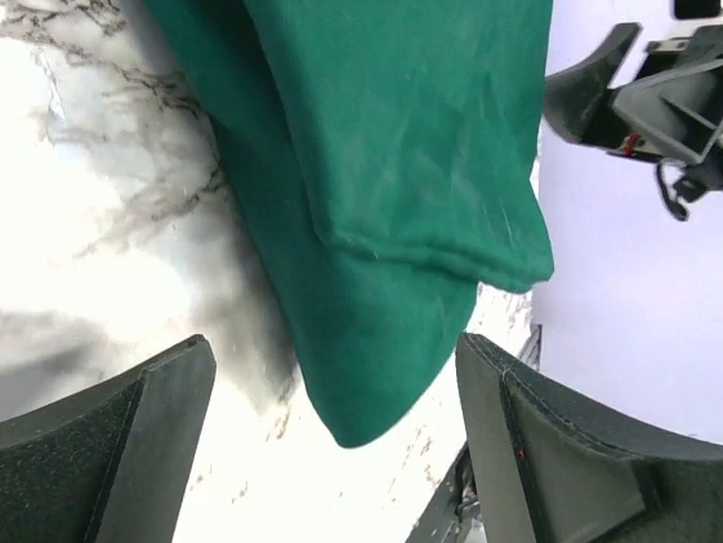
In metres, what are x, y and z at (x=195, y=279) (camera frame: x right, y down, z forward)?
(-0.059, 0.003, 0.179)

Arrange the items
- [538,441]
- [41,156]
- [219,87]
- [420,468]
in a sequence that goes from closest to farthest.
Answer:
1. [538,441]
2. [41,156]
3. [219,87]
4. [420,468]

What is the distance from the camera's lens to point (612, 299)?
77.8cm

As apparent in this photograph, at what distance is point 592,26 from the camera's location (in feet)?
2.27

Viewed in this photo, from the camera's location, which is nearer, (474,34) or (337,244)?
(337,244)

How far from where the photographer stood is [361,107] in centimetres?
14.8

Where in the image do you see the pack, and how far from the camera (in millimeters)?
[379, 160], 159 millimeters

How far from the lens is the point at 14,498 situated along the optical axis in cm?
6.1

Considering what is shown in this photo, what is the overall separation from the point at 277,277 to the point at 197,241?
0.102 ft

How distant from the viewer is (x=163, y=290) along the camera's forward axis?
0.17 metres

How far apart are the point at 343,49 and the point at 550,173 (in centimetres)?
70.3

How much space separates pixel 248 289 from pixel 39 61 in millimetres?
105

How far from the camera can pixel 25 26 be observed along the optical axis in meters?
0.12

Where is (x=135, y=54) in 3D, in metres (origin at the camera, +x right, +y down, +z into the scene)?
(-0.068, -0.065, 0.151)

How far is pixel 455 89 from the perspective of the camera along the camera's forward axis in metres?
0.22

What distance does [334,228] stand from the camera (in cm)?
14.8

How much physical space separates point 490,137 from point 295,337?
0.15 metres

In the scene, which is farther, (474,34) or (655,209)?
(655,209)
